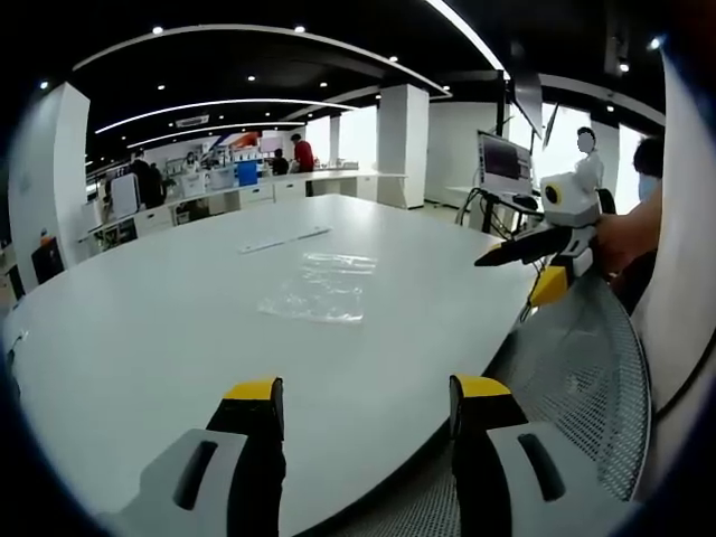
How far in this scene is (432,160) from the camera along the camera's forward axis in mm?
4790

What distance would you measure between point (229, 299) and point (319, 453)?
31.8 cm

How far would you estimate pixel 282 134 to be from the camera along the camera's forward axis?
6049mm

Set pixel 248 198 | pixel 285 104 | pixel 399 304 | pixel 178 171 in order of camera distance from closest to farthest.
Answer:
1. pixel 399 304
2. pixel 248 198
3. pixel 178 171
4. pixel 285 104

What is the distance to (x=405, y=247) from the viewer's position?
62.2 centimetres

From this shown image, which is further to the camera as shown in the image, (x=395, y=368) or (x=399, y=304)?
(x=399, y=304)

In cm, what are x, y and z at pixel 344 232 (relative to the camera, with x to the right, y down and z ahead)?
(-6.4, -11.3, 72.8)

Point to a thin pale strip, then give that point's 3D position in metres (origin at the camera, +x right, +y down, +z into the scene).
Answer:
(274, 243), at (-0.253, -0.071, 0.629)

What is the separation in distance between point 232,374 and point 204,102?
5809 millimetres

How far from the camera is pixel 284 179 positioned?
2.75 metres

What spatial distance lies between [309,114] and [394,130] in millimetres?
3539

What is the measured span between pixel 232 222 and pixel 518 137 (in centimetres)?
476.6

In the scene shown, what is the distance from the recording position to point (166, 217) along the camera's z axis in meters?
1.69

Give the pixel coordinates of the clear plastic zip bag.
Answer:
(319, 289)

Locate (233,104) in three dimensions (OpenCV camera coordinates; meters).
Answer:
(-3.447, -4.298, 4.352)

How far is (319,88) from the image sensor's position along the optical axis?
4.42 m

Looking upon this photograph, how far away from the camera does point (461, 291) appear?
16.89 inches

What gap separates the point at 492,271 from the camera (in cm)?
51.0

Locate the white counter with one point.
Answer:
(134, 336)

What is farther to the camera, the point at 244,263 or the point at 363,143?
the point at 363,143
